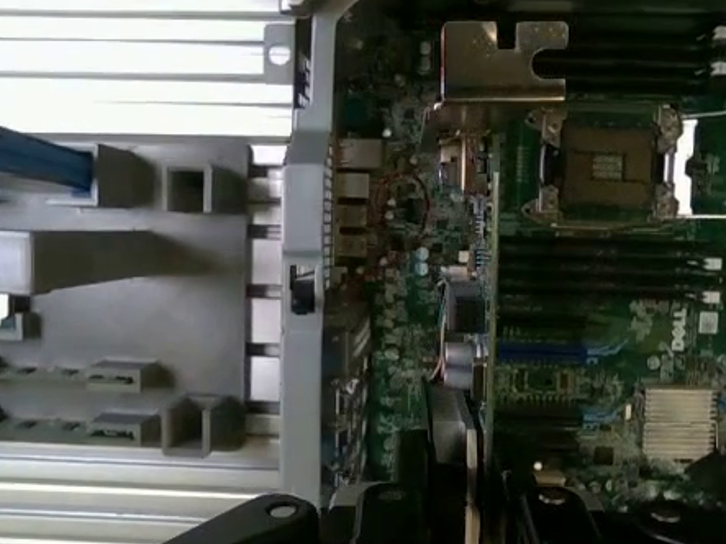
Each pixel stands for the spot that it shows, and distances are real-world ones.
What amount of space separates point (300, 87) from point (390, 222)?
14.5cm

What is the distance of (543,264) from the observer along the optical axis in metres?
0.39

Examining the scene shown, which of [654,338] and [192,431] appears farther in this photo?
[192,431]

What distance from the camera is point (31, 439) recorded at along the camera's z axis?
43.9cm

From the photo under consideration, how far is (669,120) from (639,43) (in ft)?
0.16

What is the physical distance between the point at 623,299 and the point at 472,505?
0.954ft

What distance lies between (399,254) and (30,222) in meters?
0.25

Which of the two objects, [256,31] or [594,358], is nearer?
[594,358]

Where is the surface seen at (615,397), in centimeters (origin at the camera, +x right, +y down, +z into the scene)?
(15.8, 7.9, 39.3)

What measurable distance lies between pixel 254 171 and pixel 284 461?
0.744ft

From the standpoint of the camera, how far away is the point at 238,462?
1.454 ft

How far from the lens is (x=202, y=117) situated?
0.44 m

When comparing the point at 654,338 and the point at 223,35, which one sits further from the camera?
the point at 223,35

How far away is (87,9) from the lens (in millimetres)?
440

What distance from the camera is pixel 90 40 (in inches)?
17.38

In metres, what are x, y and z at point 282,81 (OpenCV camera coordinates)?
(-0.033, -0.079, 0.271)

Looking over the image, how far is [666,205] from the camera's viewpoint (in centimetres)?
37.8

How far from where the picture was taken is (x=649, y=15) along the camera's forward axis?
376 mm

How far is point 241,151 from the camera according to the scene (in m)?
0.43

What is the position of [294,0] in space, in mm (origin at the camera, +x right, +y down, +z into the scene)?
(-27, -106, 256)

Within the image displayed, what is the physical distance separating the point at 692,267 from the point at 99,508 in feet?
1.40
